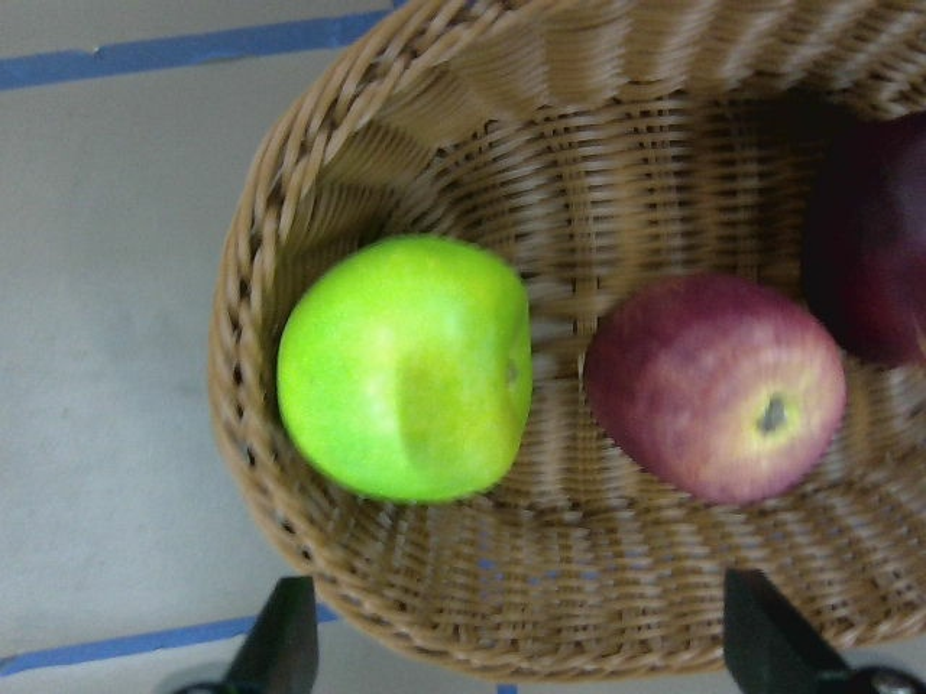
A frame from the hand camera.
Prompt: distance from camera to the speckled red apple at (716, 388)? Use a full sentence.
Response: The camera sees the speckled red apple at (716, 388) at a depth of 8.1 inches.

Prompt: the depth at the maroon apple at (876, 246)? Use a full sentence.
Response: The photo places the maroon apple at (876, 246) at a depth of 8.2 inches.

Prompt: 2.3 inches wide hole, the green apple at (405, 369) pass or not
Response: No

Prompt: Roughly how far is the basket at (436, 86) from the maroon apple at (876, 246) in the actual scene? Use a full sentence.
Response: The real-world distance between the basket and the maroon apple at (876, 246) is approximately 5.6 inches.

